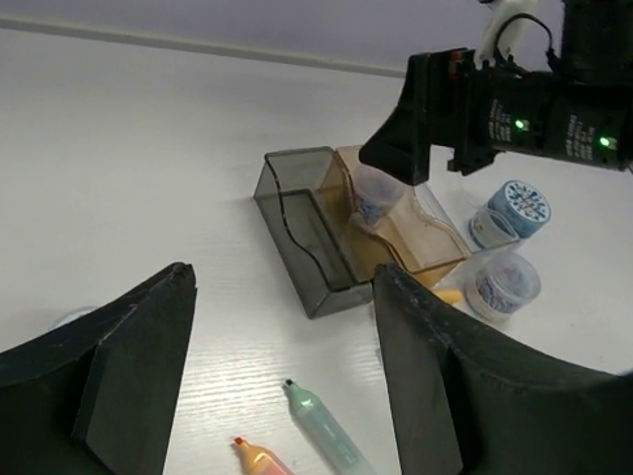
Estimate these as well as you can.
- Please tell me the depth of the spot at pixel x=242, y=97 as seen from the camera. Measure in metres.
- About 0.628 m
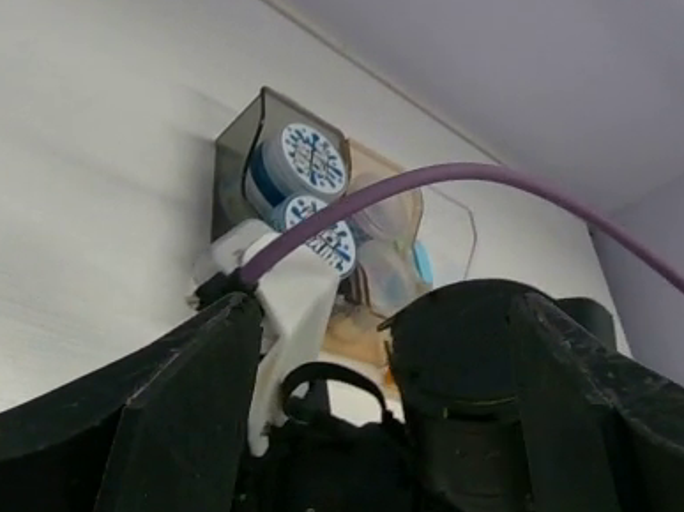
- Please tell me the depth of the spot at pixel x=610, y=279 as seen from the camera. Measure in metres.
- About 1.043 m
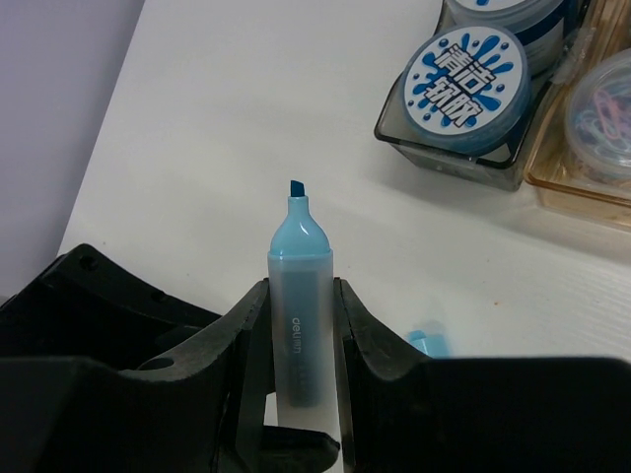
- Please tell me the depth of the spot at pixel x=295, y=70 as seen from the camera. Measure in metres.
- About 0.356 m
